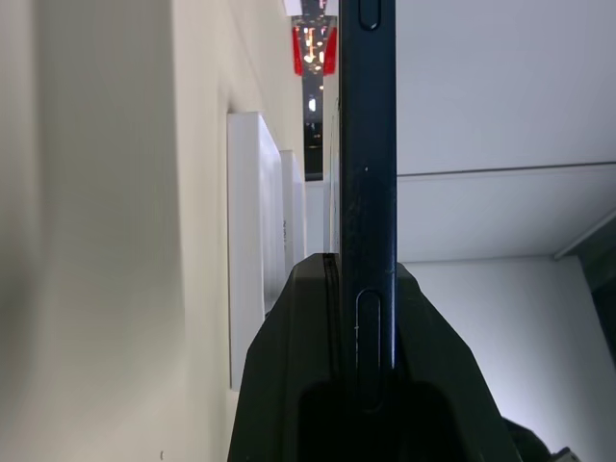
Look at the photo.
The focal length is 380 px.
Question: Would you say the point at (71, 150) sits under 0.07 m away from the camera? Reply YES or NO.
Answer: NO

Question: which one closer to camera, the point at (250, 292) or the point at (50, 361)? Answer in a sentence.
Answer: Weighing the point at (250, 292) against the point at (50, 361) for camera distance, the nearer is the point at (50, 361).

Question: I'd like to know the distance between the point at (71, 150) and the point at (50, 361). (in meters) Answer in a sentence.
Answer: The distance separating the point at (71, 150) and the point at (50, 361) is roughly 0.054 m.

